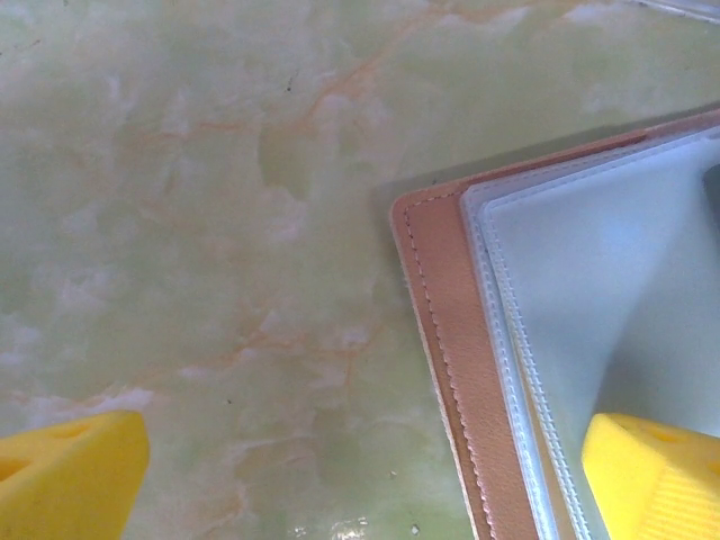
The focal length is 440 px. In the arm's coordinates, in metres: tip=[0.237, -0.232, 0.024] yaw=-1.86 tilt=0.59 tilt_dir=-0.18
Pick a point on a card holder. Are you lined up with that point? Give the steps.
Card holder: pixel (444, 305)
Spot straight below the gripper: (369, 396)
Error right in the picture: about 0.018 m
Error up in the picture: about 0.022 m
Picture right, in the arm's axes = (cos(yaw), sin(yaw)) = (cos(-1.86), sin(-1.86)) = (-0.285, -0.958)
Picture up, in the arm's axes = (-sin(yaw), cos(yaw)) = (0.958, -0.285)
Move = error right * picture right + error up * picture up = 0.018 * (-0.285, -0.958) + 0.022 * (0.958, -0.285) = (0.016, -0.024) m
New position = tip + move = (0.237, -0.232) + (0.016, -0.024) = (0.253, -0.256) m
Length of the move = sqrt(0.016^2 + (-0.024)^2) = 0.029 m
Lined up (within 0.02 m)? 0.029 >= 0.02, so no
